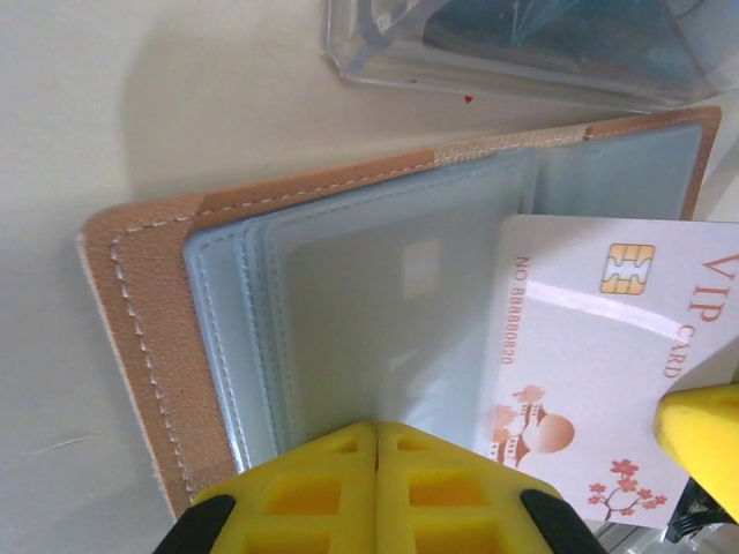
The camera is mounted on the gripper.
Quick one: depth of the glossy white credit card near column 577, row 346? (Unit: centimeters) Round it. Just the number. 11
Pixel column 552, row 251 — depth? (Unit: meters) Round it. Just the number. 0.10
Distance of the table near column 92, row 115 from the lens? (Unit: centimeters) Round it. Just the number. 6
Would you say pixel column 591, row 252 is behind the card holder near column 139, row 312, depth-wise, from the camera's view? yes
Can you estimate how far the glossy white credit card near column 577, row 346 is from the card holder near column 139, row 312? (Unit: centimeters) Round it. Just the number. 9
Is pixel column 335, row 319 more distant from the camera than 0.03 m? yes
